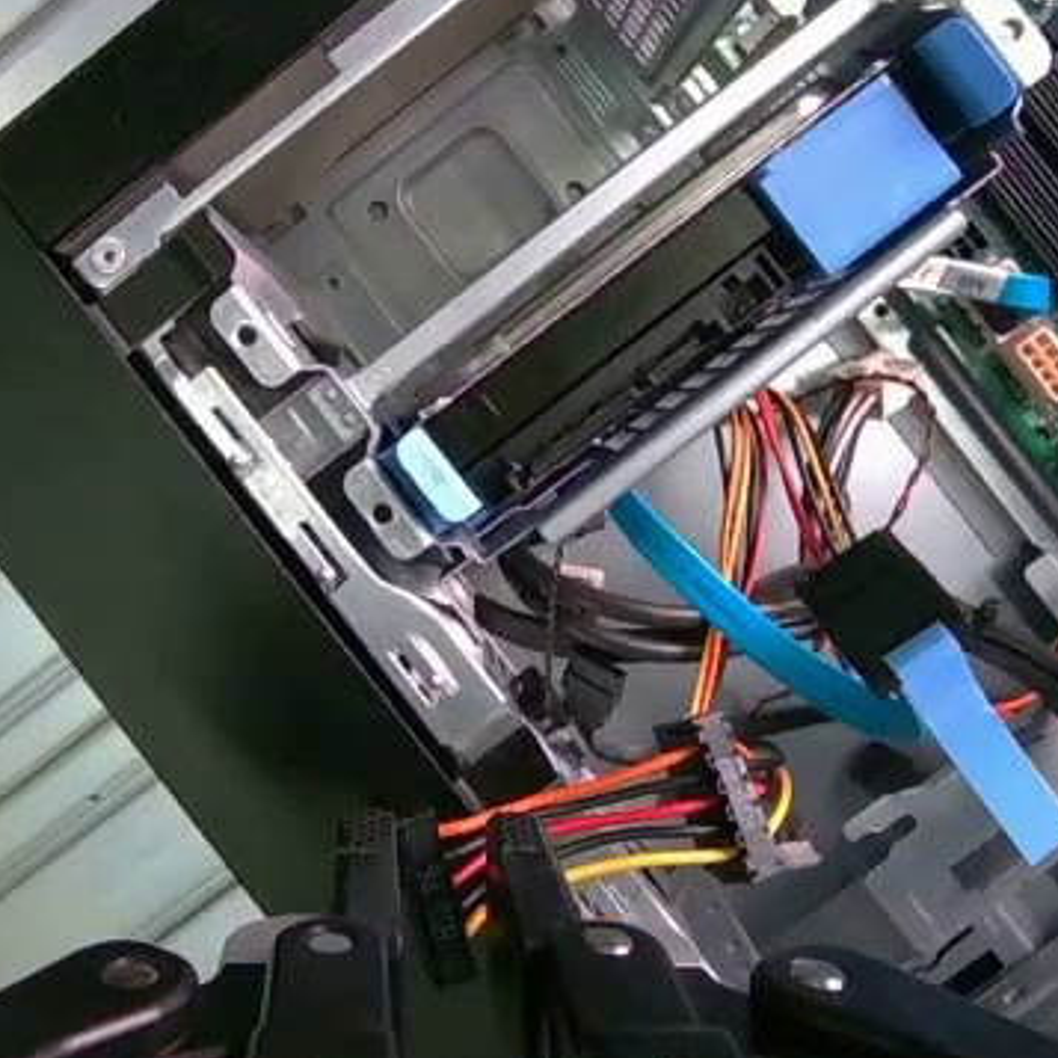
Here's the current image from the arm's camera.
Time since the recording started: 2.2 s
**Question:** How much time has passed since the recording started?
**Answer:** 2.2 s have passed since the recording started.

**Question:** For the log: distance between the blue latch at 857,158 and the plug at 446,902? Measure in mm.
**Answer:** My estimate is 130 millimeters.

**Question:** gripper aperture needed for the blue latch at 857,158? Measure in mm.
**Answer:** It measures about 27 millimeters.

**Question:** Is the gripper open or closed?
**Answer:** The gripper's black fingers look open, with a gap between them.

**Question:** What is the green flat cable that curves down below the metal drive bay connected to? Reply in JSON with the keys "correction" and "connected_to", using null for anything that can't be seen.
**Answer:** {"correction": "The flat cable curving below the metal bay is blue, not green.", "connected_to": null}

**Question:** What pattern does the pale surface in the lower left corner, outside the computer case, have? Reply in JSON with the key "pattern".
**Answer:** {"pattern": "parallel ridges or grooves"}

